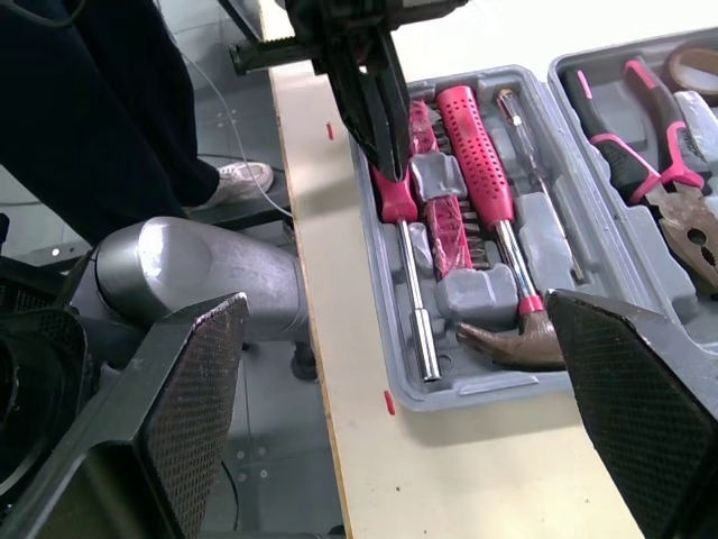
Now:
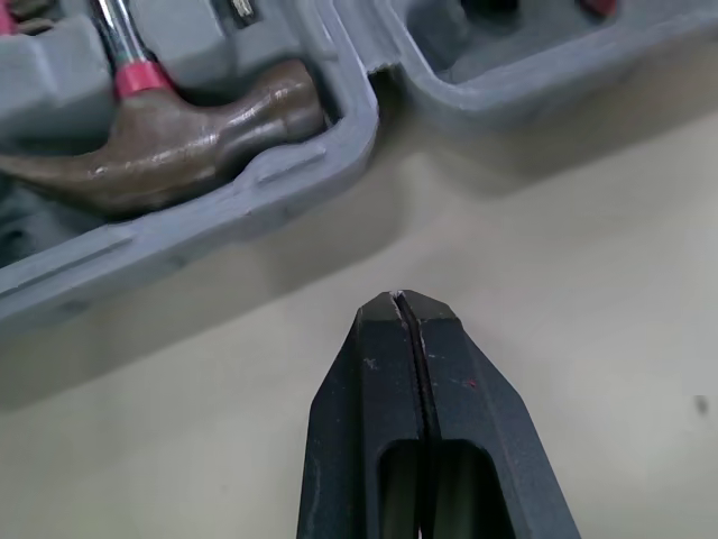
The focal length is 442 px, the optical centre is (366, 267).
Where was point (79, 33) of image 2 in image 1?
[504, 274]
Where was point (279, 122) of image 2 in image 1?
hidden
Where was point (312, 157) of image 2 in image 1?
hidden
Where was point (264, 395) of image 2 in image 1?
[575, 475]
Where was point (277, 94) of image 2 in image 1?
hidden
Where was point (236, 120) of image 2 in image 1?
hidden
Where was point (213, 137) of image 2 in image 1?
hidden
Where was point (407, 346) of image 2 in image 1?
on the gripper
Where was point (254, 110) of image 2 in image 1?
hidden
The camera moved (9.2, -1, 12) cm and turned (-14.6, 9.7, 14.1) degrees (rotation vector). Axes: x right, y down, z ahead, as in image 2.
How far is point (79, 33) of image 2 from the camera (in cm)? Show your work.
Same point in image 1: (504, 274)
Lens distortion: too large to triangulate
Depth by eye ~ 10.3 cm
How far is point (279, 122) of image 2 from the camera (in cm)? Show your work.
Same point in image 1: hidden, so can't triangulate
Depth by eye ~ 9.4 cm
